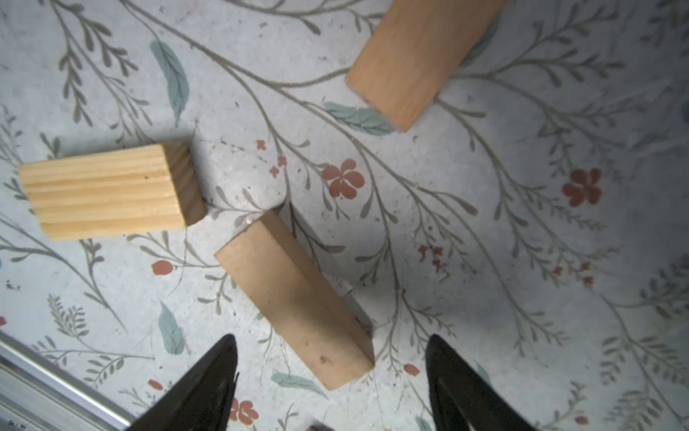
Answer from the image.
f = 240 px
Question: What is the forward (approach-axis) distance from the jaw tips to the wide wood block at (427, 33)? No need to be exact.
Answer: 2 centimetres

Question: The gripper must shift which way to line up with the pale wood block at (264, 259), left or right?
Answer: left

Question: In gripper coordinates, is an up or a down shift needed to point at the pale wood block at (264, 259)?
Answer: up

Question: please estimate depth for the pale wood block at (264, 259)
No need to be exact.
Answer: 9 centimetres

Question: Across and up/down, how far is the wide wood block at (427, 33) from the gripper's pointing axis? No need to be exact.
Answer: 3 centimetres right, 10 centimetres up

